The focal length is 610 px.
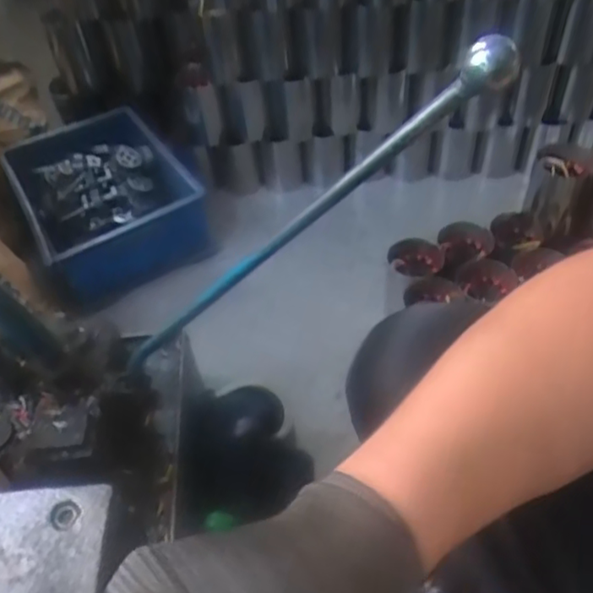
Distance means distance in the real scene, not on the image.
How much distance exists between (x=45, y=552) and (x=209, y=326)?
0.548 metres

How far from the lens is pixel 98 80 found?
1266mm

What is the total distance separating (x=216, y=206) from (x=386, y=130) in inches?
14.73

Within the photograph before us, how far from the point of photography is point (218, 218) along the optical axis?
1.183 m

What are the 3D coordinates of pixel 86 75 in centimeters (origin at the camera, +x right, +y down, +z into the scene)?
(-43.2, -45.5, 126.3)

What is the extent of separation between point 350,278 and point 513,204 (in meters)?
0.488

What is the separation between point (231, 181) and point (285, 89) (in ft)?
0.767

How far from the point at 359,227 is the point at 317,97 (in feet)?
1.011

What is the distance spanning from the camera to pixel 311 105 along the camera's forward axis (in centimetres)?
112.8

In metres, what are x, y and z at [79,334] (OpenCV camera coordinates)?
(-0.221, 0.038, 0.625)

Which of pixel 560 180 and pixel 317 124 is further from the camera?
pixel 317 124

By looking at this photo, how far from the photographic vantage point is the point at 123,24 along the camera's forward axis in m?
1.187

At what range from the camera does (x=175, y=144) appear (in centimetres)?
121.2

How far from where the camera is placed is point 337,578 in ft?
0.745

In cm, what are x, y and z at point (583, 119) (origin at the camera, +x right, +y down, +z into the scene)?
(56.0, -34.6, 119.8)

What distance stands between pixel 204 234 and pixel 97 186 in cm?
21.6

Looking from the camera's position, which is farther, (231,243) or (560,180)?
(231,243)

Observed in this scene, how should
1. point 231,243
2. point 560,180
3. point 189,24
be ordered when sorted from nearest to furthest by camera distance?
point 560,180, point 189,24, point 231,243

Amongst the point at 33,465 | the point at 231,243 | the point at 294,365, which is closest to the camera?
the point at 33,465

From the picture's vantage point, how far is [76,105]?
1308 mm

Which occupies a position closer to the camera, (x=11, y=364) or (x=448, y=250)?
(x=11, y=364)

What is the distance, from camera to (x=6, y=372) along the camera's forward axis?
554mm

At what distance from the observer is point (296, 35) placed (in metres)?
1.027
